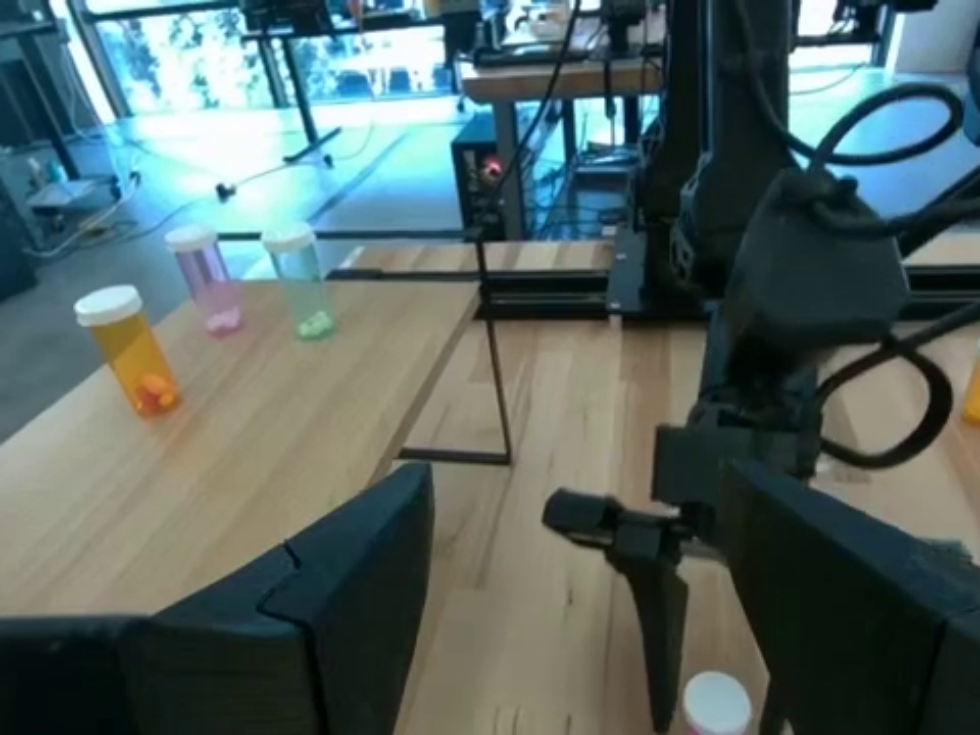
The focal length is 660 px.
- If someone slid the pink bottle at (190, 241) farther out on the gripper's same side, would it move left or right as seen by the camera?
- left
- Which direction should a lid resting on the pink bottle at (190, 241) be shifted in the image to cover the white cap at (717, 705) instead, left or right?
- right
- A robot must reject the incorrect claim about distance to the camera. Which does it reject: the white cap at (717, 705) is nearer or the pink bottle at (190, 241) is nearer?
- the pink bottle is nearer
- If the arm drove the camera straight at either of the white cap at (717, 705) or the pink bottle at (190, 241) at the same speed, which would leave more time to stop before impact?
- the pink bottle
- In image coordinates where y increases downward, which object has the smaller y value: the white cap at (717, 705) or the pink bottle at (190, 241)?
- the pink bottle
